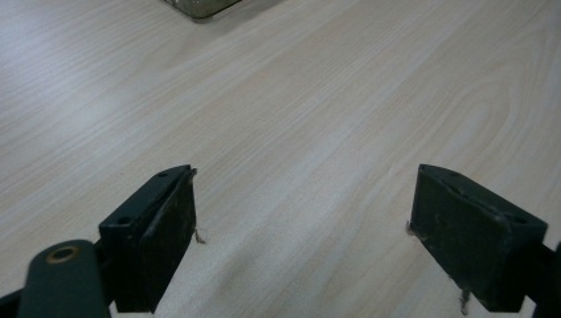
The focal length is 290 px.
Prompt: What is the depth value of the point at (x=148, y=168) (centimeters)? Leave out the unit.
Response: 15.5

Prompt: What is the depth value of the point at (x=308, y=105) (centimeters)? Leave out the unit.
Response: 17.7

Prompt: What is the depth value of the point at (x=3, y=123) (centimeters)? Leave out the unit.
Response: 17.9

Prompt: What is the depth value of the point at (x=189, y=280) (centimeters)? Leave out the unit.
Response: 12.1

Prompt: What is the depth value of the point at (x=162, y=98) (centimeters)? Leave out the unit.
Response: 18.6

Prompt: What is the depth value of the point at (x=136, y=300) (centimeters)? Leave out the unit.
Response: 6.8

